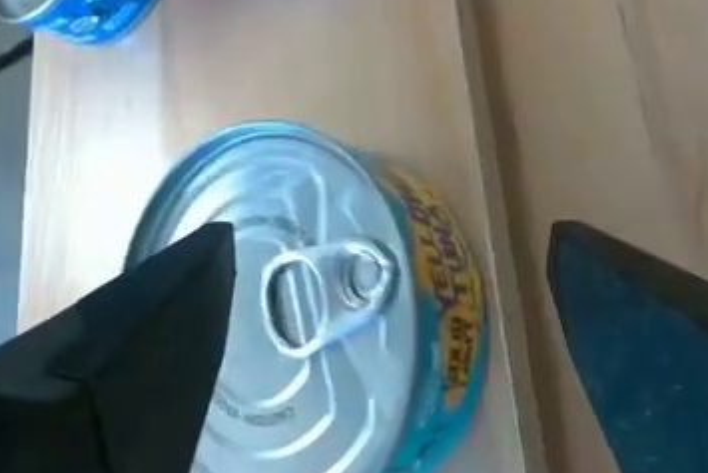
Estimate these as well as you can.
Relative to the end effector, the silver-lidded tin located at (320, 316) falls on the left.
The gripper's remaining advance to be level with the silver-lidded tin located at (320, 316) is 7 mm.
